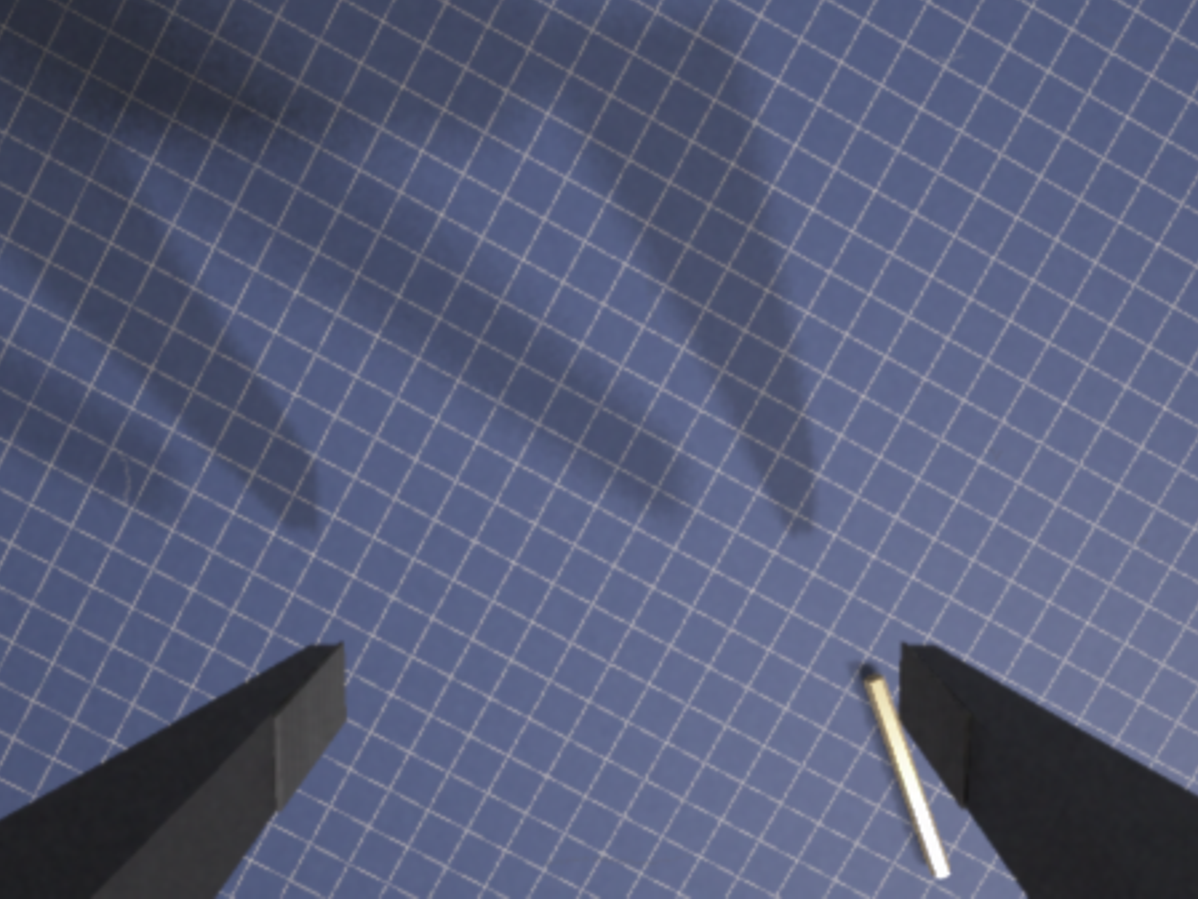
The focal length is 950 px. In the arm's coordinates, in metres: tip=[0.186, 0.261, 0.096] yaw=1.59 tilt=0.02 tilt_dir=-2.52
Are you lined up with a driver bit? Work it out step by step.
Driver bit: pixel (908, 774)
Where the gripper would land: (625, 621)
Offset right in the image ≈ 0.054 m
Offset up in the image ≈ -0.029 m
Image right, in the arm's axes = (cos(yaw), sin(yaw)) = (cos(1.59), sin(1.59)) = (-0.019, 1.000)
Image up, in the arm's axes = (-sin(yaw), cos(yaw)) = (-1.000, -0.019)
Move = offset right · image right + offset up · image up = 0.054 · (-0.019, 1.000) + (-0.029) · (-1.000, -0.019) = (0.028, 0.055) m
Target = tip + move = (0.186, 0.261) + (0.028, 0.055) = (0.214, 0.316) m
Length of the move = √(0.028² + 0.055²) = 0.062 m
Lined up (within 0.02 m)? 0.062 ≥ 0.02, so no
